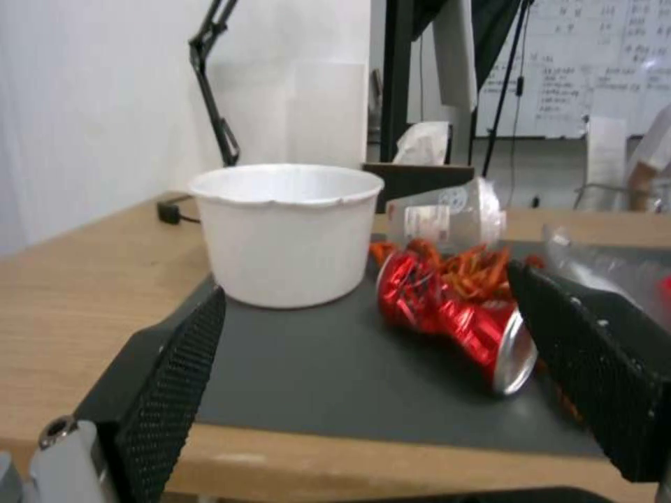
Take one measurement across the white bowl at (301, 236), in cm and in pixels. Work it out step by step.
True size ≈ 17.9 cm
Opposite edges: (203, 236), (370, 236)
Size in the image = 370 - 203 = 167 px
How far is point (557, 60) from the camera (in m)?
2.287
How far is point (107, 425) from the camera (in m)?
0.066
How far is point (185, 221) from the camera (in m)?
0.624
